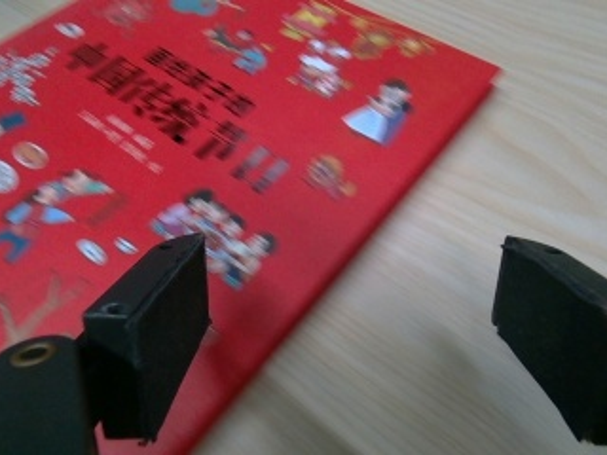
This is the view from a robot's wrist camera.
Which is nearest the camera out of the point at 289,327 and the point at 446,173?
The closer one is the point at 289,327.
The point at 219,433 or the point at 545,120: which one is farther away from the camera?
The point at 545,120 is the more distant one.
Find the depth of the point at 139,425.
It's 6.5 cm away.
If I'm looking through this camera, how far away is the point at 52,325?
The point at 52,325 sits about 11.2 cm away.
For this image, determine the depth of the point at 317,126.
About 14.1 cm.
